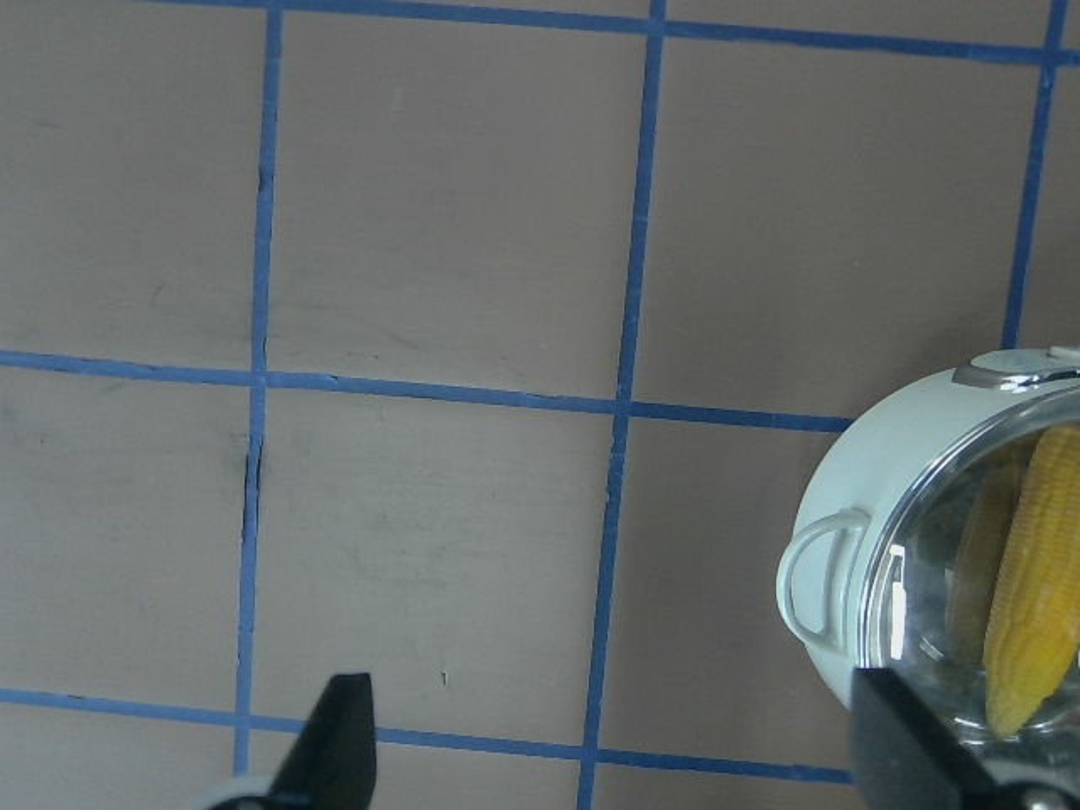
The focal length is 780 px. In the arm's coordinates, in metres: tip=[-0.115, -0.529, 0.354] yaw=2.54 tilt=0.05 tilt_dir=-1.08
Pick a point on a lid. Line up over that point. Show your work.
Lid: pixel (981, 540)
Going straight down, the gripper lands at: (586, 449)
Offset right in the picture: about 0.241 m
Offset up in the picture: about -0.054 m
Picture right, in the arm's axes = (cos(yaw), sin(yaw)) = (cos(2.54), sin(2.54)) = (-0.824, 0.566)
Picture up, in the arm's axes = (-sin(yaw), cos(yaw)) = (-0.566, -0.824)
Move = offset right * picture right + offset up * picture up = 0.241 * (-0.824, 0.566) + (-0.054) * (-0.566, -0.824) = (-0.168, 0.181) m
New position = tip + move = (-0.115, -0.529) + (-0.168, 0.181) = (-0.283, -0.348) m
Length of the move = sqrt((-0.168)^2 + 0.181^2) = 0.247 m
Lined up before moving (within 0.02 m)? 0.247 >= 0.02, so no
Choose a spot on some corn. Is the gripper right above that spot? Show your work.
Corn: pixel (1033, 631)
Going straight down, the gripper lands at: (586, 449)
Offset right in the picture: about 0.241 m
Offset up in the picture: about -0.090 m
Picture right, in the arm's axes = (cos(yaw), sin(yaw)) = (cos(2.54), sin(2.54)) = (-0.824, 0.566)
Picture up, in the arm's axes = (-sin(yaw), cos(yaw)) = (-0.566, -0.824)
Move = offset right * picture right + offset up * picture up = 0.241 * (-0.824, 0.566) + (-0.090) * (-0.566, -0.824) = (-0.148, 0.211) m
New position = tip + move = (-0.115, -0.529) + (-0.148, 0.211) = (-0.263, -0.318) m
Length of the move = sqrt((-0.148)^2 + 0.211^2) = 0.258 m
Lined up (within 0.02 m)? 0.258 >= 0.02, so no
